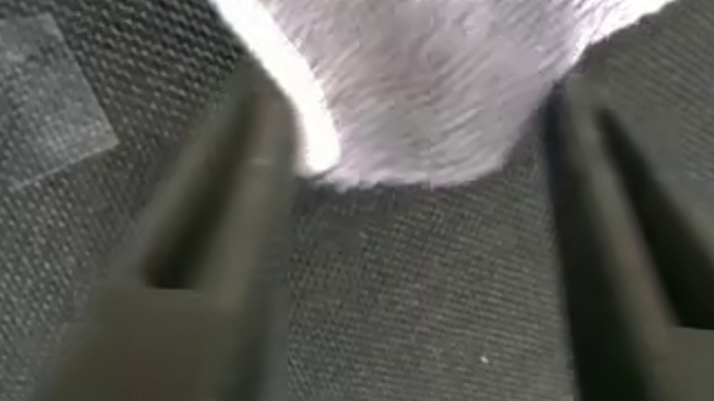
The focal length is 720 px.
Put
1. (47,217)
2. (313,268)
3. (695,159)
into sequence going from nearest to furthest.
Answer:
(47,217)
(313,268)
(695,159)

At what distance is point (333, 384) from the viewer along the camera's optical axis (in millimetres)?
146

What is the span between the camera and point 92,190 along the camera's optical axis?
0.362 feet

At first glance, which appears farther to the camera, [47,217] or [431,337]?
[431,337]

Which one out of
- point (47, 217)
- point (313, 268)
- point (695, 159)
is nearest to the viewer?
point (47, 217)

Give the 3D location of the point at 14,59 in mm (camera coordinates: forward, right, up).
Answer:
(98, -48, 20)

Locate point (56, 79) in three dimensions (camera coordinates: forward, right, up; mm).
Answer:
(102, -43, 17)

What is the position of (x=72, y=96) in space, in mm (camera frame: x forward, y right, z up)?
(103, -41, 15)

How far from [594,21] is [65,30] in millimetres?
96

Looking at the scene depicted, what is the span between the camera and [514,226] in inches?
5.85

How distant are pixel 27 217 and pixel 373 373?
0.244 feet

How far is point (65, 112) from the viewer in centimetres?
10.4

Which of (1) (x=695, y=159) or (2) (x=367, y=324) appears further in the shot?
(1) (x=695, y=159)

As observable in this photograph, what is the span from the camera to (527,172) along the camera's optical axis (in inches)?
5.71

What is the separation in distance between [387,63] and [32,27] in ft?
0.19

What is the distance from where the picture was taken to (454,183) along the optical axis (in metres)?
0.14

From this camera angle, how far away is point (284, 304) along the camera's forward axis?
0.13 m

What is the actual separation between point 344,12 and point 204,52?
0.03 metres

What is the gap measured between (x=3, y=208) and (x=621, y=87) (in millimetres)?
116

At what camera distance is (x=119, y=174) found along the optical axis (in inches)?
4.37

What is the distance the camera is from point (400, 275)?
5.57 inches

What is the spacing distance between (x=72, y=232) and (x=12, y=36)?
0.03 m
